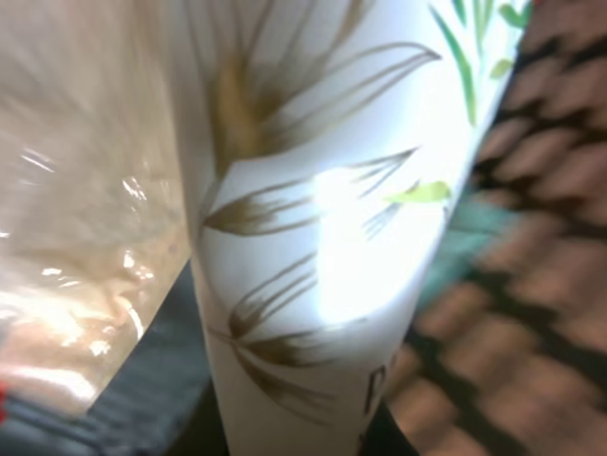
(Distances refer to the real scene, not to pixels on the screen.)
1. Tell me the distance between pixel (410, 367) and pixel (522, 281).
~5.4 cm
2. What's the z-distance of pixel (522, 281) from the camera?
I'd say 15.0 cm.
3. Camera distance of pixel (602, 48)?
Looks like 15.8 cm.
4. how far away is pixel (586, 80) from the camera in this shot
The depth is 16.4 cm.
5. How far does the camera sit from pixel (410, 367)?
That's 16.6 cm.
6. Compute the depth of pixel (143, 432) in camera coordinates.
25.0 cm.
